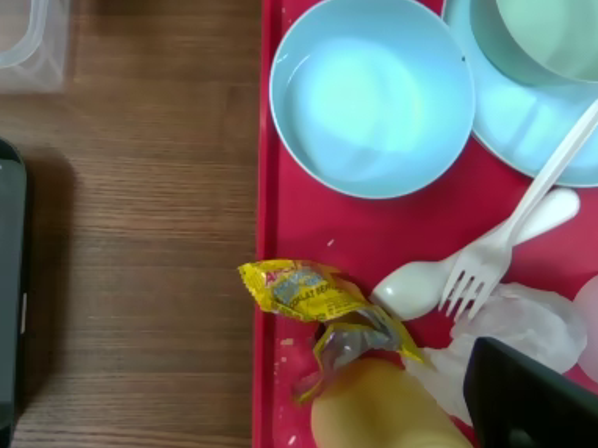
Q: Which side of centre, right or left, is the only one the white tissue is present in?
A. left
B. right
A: B
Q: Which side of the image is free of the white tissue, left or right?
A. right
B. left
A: B
